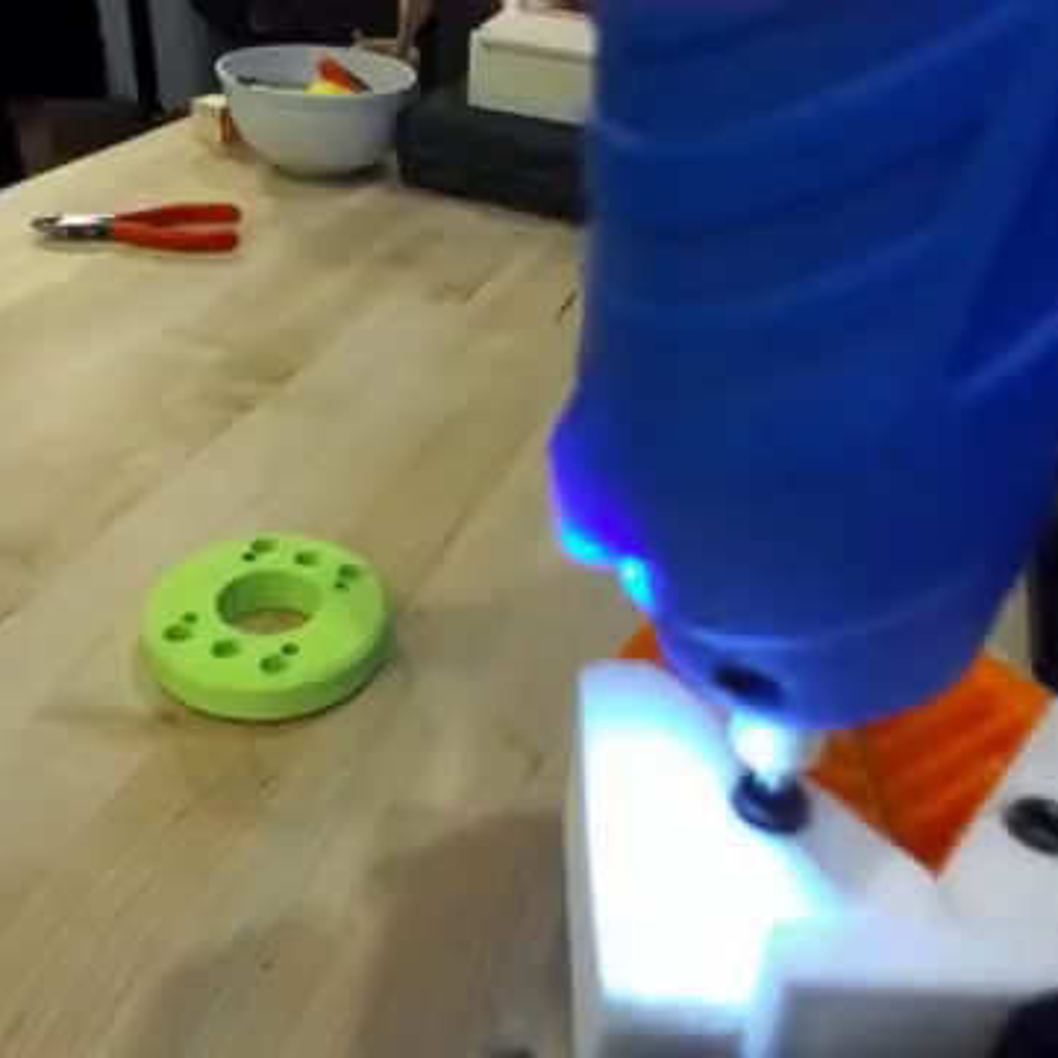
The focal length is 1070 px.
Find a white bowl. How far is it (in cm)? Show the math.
Location: (318, 107)
Edge pixels: (230, 110), (401, 110)
Apparent size = 401 - 230 = 171 px
Actual size ≈ 12.6 cm
Distance from the camera = focal length * actual size / apparent size = 1070 * 12.6 / 171 = 78.8 cm
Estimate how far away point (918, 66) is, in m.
0.08
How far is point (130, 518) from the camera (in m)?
0.47
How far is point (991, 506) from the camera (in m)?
0.11
